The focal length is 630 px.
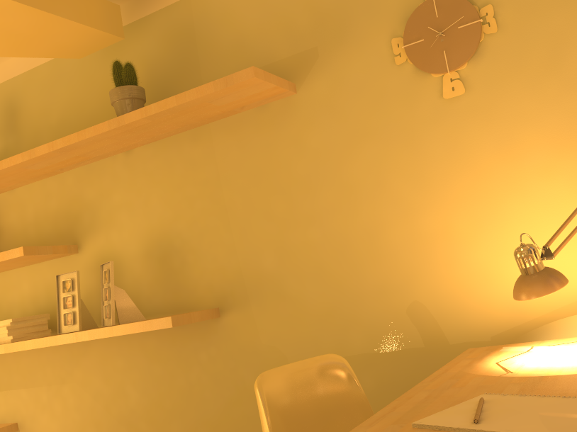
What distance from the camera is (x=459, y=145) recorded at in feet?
6.93

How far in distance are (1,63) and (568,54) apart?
2734mm

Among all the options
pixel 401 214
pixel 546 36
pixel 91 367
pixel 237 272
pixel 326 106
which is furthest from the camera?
pixel 91 367

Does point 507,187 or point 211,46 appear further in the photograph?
point 211,46

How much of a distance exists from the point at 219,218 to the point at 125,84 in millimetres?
670

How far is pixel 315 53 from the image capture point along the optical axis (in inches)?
94.1

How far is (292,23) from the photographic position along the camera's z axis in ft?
8.01

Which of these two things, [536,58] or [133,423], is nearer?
[536,58]

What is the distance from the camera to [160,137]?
2715 mm

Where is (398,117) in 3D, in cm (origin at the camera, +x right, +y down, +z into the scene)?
(39, -35, 222)

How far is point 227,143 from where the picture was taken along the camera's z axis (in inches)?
102

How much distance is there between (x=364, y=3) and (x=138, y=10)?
110 centimetres

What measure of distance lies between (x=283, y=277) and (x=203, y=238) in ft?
1.36

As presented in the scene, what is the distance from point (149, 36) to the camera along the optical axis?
110 inches

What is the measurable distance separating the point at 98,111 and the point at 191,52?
574 millimetres

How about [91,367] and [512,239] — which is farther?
[91,367]

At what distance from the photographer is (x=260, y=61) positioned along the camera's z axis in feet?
8.24

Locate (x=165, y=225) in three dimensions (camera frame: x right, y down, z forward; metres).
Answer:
(-0.53, 0.04, 2.74)

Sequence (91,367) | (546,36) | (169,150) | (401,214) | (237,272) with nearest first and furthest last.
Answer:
(546,36) → (401,214) → (237,272) → (169,150) → (91,367)

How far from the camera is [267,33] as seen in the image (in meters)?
2.50

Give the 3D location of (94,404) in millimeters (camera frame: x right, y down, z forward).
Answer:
(-895, 872, 2922)

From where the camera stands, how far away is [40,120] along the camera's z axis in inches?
124

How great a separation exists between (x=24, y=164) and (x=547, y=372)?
7.57 ft
